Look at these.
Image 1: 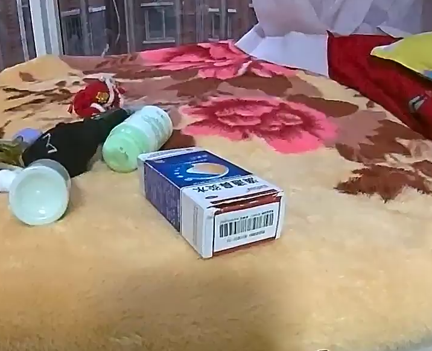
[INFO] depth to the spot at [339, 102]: 582 mm
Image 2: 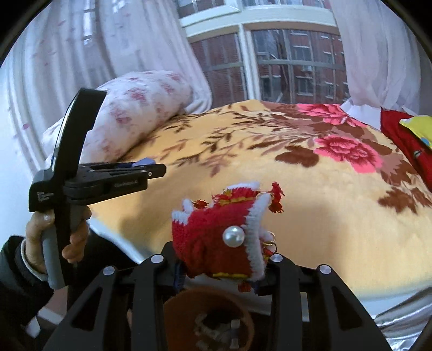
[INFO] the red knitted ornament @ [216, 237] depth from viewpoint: 74 mm
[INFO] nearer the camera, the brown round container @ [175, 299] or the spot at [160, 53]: the brown round container @ [175, 299]
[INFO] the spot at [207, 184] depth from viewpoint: 272 mm
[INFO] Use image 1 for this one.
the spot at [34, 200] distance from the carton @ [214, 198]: 122 mm
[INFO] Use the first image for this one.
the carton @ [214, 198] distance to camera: 199 mm
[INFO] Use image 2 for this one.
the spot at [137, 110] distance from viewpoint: 472 mm
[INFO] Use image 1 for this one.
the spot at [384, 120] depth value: 536 mm
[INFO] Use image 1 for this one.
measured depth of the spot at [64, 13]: 777 mm
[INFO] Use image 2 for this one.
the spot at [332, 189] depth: 223 mm
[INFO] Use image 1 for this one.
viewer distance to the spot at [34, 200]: 226 mm
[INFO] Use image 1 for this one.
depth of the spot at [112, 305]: 172 mm
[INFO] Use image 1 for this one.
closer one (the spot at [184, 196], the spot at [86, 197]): the spot at [184, 196]
